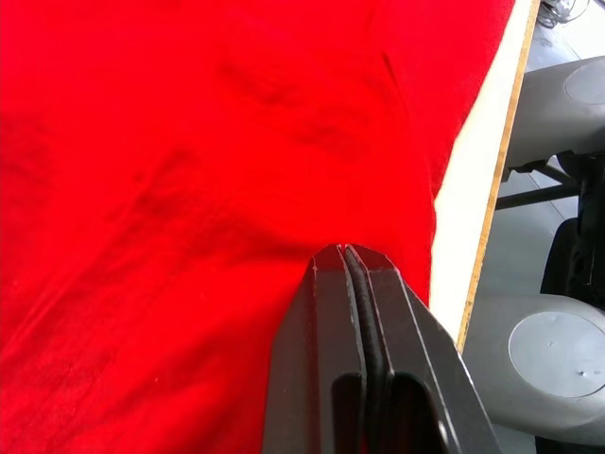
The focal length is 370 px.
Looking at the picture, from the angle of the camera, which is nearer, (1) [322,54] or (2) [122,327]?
(2) [122,327]

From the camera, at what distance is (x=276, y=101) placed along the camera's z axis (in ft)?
0.379

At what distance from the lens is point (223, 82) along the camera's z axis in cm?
11.3

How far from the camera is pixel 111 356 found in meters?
0.084

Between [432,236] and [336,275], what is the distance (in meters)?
0.058

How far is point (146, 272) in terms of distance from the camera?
9.0cm

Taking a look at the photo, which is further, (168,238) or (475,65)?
(475,65)

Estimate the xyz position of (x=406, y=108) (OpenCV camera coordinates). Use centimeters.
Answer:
(3.7, -4.2, 13.2)

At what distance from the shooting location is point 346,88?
0.126m

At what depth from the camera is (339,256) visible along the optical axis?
0.082 m

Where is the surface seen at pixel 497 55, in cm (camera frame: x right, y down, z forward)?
(8.9, -7.8, 16.9)

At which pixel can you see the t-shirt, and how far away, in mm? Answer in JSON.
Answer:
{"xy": [190, 189], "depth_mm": 97}

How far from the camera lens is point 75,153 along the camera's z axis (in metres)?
0.096

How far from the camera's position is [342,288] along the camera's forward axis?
7.0cm

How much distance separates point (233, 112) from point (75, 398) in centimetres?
8.2

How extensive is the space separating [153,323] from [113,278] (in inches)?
0.56

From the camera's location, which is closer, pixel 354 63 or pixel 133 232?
pixel 133 232
